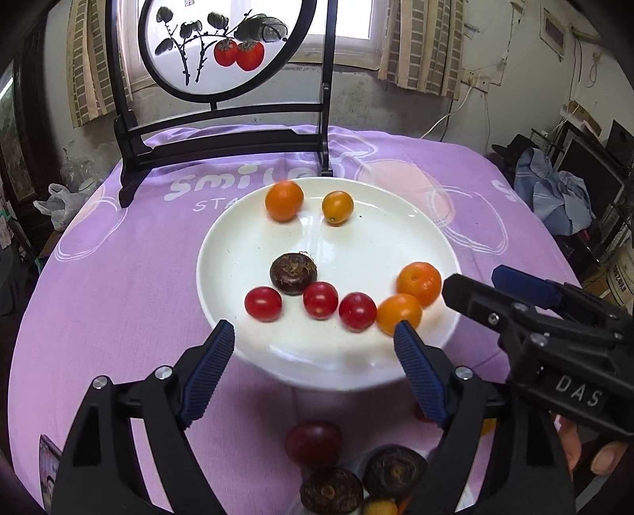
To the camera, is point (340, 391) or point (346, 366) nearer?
point (340, 391)

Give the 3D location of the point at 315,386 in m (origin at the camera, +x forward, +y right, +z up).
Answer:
(0.143, 0.002, -0.081)

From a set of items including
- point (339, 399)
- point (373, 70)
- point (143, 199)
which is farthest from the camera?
point (373, 70)

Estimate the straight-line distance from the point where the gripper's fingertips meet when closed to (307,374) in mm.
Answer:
53

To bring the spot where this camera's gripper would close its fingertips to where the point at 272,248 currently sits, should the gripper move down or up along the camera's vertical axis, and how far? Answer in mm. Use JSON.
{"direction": "up", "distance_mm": 48}

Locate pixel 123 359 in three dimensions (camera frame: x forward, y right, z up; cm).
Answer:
(16.5, -18.1, -9.3)

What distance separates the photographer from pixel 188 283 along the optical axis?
0.743ft

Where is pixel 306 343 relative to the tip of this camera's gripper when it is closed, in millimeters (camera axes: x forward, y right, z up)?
(61, -6, -33)

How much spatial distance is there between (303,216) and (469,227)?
239 mm

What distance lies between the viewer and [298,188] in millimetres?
271

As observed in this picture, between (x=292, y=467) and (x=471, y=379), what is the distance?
0.479 feet

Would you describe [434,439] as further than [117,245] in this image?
No

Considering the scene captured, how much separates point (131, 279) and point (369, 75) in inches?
39.97

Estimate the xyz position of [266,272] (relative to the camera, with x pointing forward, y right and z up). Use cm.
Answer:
(23.9, -4.7, -1.1)

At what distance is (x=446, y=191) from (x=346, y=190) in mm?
182

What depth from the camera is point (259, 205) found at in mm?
280

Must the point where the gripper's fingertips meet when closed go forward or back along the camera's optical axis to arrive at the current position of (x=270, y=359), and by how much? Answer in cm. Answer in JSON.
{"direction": "forward", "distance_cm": 3.9}

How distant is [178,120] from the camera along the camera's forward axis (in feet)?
0.968

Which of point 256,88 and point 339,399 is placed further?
point 256,88

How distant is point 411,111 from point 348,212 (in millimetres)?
918

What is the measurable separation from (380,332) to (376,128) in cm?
100.4

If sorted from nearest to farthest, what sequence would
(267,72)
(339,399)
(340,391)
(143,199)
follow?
(340,391) → (339,399) → (267,72) → (143,199)

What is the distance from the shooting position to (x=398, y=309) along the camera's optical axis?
183mm

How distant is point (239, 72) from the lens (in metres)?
0.248

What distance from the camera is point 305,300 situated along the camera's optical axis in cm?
19.5

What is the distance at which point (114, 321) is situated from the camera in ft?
0.612

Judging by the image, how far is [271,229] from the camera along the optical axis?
27.6 centimetres
